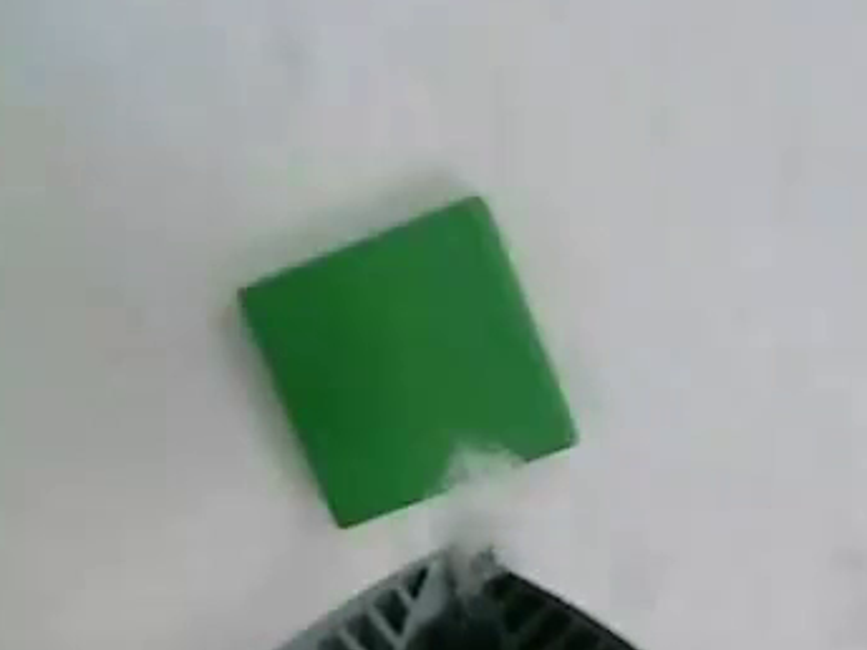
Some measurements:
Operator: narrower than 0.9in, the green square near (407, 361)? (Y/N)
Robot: N
